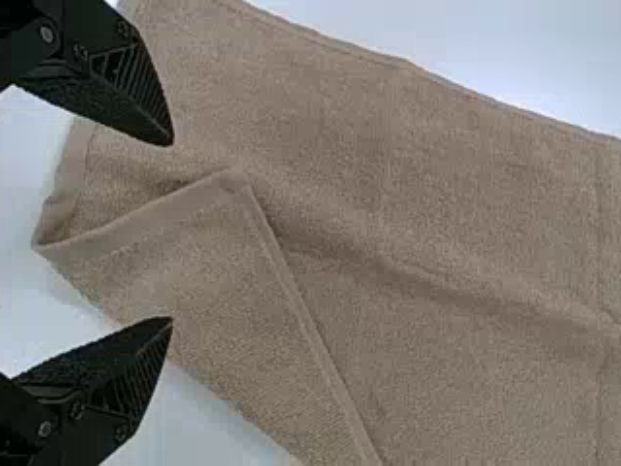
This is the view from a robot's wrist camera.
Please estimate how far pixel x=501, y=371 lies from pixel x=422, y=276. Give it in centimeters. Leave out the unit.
8.8
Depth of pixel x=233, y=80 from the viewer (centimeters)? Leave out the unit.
28.6
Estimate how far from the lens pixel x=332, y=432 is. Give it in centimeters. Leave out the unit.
25.9
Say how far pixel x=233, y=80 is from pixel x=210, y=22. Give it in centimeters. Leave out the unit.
4.5
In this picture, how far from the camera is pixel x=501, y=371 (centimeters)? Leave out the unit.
28.9
